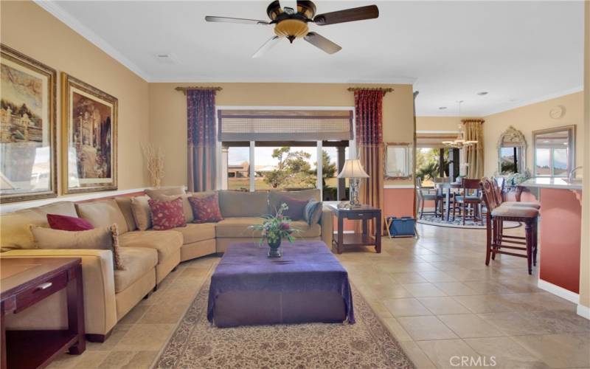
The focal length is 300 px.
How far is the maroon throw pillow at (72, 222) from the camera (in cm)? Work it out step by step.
Endpoints: (47, 221), (93, 226)
Real size ≈ 37.1 cm
Apparent size = √((93 − 47)² + (226 − 221)²) = 46 px
Depth = focal length × real size / apparent size = 300 × 37.1 / 46 = 242.0 cm
